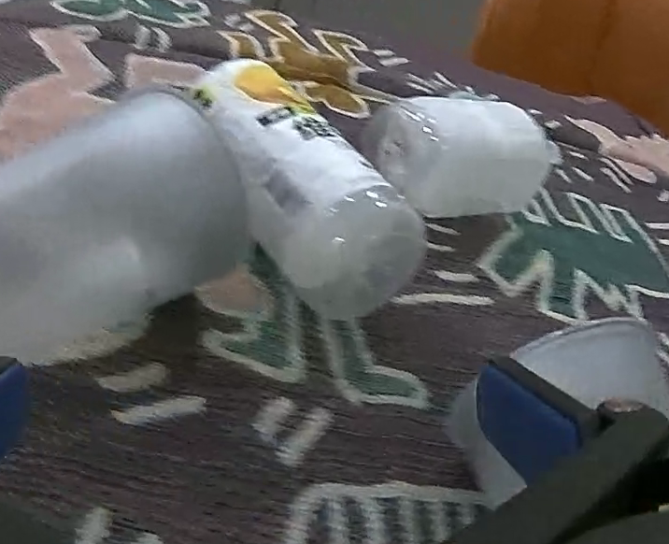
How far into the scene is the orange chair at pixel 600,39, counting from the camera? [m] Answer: It's about 0.909m away.
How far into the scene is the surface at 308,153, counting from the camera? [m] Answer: It's about 0.288m away.
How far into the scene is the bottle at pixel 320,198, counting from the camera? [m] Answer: It's about 0.278m away.
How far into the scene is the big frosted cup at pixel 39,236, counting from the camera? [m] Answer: It's about 0.203m away.
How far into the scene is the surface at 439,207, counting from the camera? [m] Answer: It's about 0.383m away.
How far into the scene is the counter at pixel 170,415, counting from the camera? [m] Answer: It's about 0.234m away.
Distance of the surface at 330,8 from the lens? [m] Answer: Roughly 1.746m from the viewpoint.
